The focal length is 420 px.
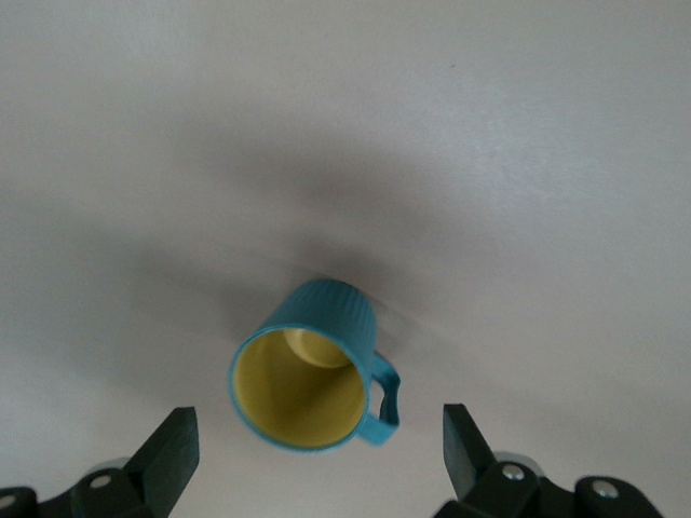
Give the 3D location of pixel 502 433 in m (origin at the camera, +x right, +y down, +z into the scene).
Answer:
(0.123, 0.138, 0.332)

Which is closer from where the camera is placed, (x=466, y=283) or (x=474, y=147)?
(x=474, y=147)

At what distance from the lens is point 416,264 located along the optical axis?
0.309 metres

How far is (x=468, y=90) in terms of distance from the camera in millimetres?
276

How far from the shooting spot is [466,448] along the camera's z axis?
0.117 m

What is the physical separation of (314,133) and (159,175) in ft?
0.415

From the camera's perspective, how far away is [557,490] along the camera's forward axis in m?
0.104

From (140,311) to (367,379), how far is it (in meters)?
0.217

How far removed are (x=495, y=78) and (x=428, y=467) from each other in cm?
30.5

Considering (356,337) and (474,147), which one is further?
(474,147)

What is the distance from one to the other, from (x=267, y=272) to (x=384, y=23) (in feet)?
0.639

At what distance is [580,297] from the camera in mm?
298

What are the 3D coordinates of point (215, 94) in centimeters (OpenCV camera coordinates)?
(-9.6, -12.0, 30.0)

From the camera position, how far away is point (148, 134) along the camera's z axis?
0.314 meters

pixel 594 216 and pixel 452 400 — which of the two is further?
pixel 452 400

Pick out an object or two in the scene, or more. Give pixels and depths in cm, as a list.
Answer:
- cup (308,378): 31.4 cm

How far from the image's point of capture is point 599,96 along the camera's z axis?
10.44 inches

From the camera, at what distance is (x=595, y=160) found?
0.275 meters
